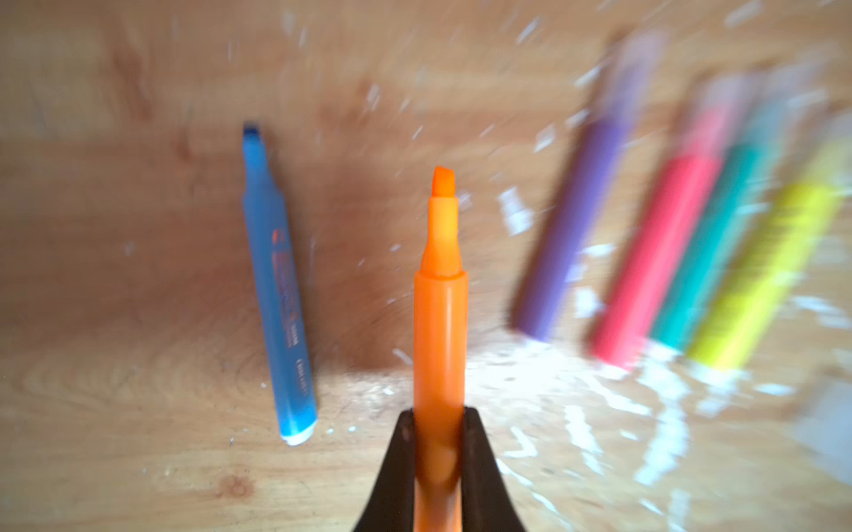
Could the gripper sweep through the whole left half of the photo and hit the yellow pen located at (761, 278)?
no
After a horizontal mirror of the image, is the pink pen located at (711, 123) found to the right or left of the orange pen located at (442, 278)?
left
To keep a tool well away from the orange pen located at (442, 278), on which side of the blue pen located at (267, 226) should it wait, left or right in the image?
left
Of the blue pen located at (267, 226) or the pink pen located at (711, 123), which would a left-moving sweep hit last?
the blue pen
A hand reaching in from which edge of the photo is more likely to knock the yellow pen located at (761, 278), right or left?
right
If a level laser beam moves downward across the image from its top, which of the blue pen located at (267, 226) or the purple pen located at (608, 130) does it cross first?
the purple pen
